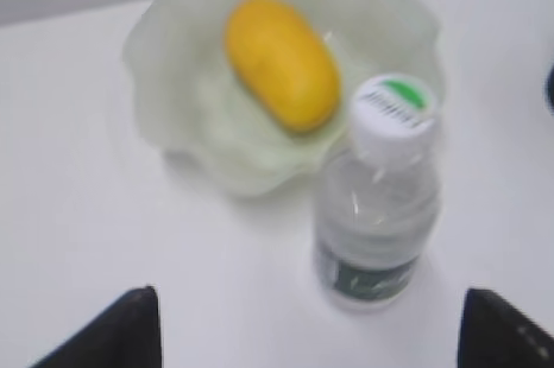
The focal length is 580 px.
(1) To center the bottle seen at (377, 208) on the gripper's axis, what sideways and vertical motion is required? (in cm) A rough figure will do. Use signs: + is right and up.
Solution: (3, -3)
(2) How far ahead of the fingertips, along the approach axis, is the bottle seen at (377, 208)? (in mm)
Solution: 130
